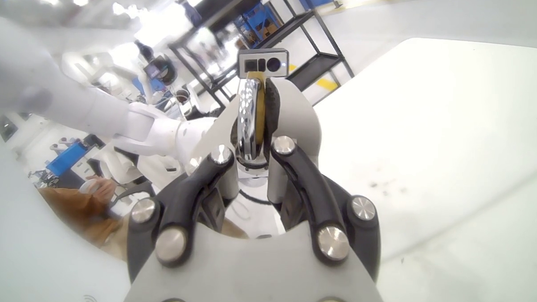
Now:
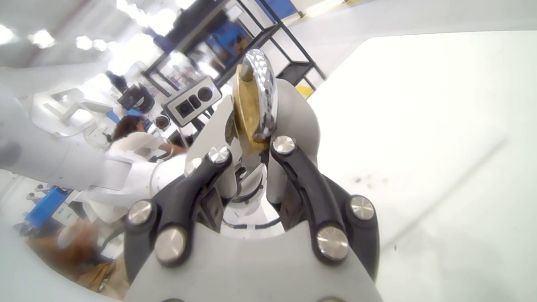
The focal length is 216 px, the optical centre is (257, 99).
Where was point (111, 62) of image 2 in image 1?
[140, 32]
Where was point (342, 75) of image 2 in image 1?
[369, 75]
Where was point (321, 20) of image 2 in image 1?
[357, 13]
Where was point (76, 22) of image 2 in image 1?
out of view
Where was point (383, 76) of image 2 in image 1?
[419, 81]
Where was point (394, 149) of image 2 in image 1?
[419, 160]
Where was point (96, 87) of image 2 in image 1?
[125, 54]
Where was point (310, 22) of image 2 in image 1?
[345, 13]
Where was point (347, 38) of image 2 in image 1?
[381, 36]
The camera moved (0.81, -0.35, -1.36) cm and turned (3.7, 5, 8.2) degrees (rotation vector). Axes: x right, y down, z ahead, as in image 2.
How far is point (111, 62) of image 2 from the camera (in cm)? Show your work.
Same point in image 1: (140, 32)
Lens distortion: small
Without the rotation = (140, 32) rotated by (-3.7, -5, -8.2) degrees = (109, 63)
Shift in x = 109 - 111 = -2 px, too small to triangulate
Depth: about 489.9 cm
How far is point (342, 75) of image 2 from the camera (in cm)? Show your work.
Same point in image 1: (369, 75)
Lens distortion: small
Without the rotation = (369, 75) rotated by (-3.7, -5, -8.2) degrees = (342, 76)
Shift in y = 76 - 75 = 1 px, too small to triangulate
Depth: about 67.3 cm
